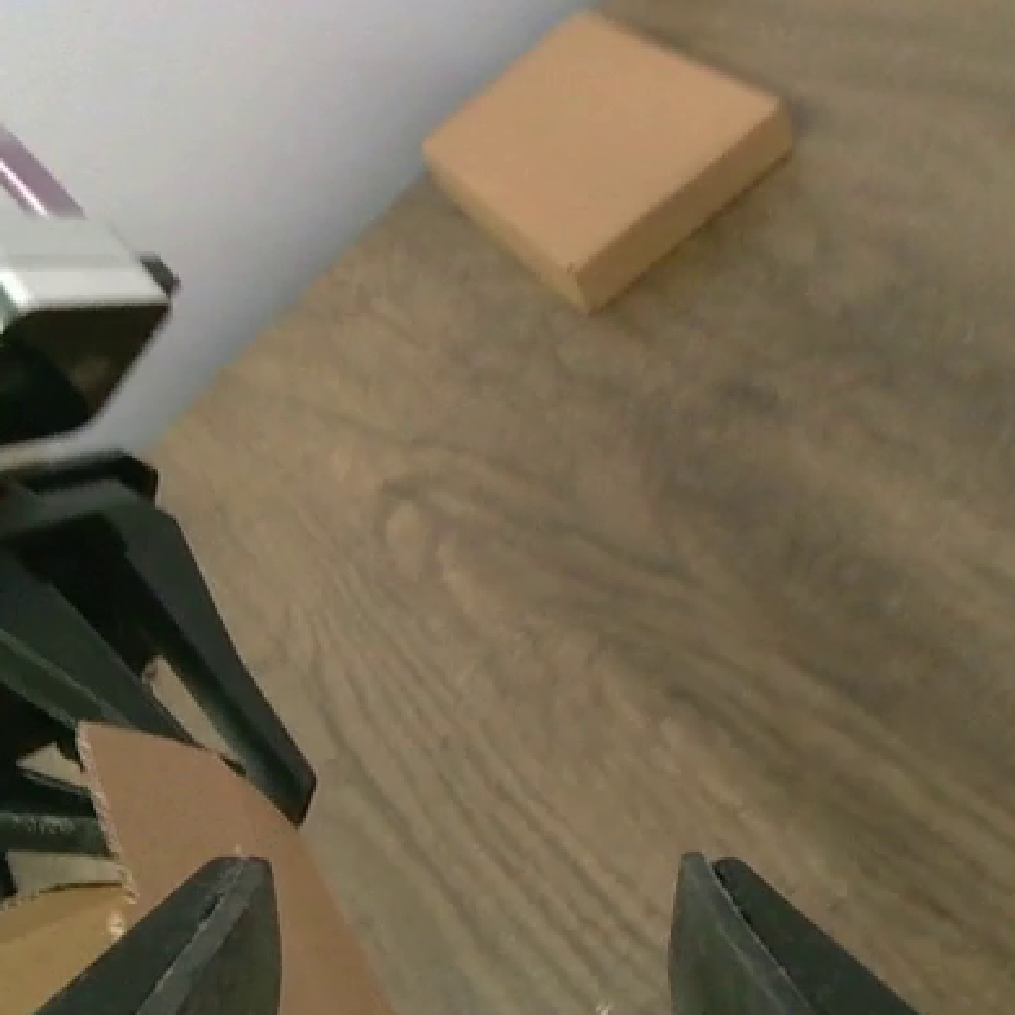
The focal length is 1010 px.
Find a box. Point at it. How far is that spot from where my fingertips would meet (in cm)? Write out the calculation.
Where the fingertips would meet: at (475, 916), depth ≈ 9.5 cm
Box: at (609, 143), depth ≈ 54.4 cm
Forward = object depth - fingertip depth = 54.4 - 9.5 = 44.9 cm
Right of the fingertips ≈ 8.0 cm
Down from the fingertips ≈ -25.5 cm
Straight-line distance = sqrt(forward^2 + right^2 + down^2) = sqrt(44.9^2 + 8.0^2 + (-25.5)^2) = 52.3 cm
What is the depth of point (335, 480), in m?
0.561
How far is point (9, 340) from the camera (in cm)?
17.2
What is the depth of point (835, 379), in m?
0.432
